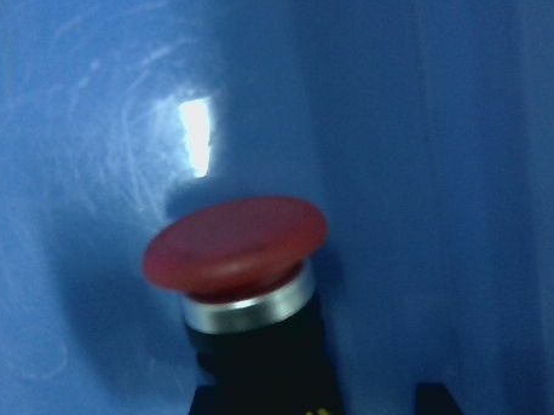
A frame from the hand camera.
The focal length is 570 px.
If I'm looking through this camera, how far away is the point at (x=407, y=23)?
I'd say 138mm.
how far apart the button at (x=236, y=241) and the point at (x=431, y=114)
Just about 60mm.
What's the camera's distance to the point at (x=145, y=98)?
Depth: 142mm.
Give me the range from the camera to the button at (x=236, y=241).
Roughly 133mm from the viewpoint.
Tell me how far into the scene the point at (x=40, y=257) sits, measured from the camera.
Approximately 155mm.
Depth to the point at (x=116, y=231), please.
I'd estimate 154mm.
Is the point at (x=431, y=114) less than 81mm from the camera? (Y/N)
N
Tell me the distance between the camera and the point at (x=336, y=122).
It's 146mm away.
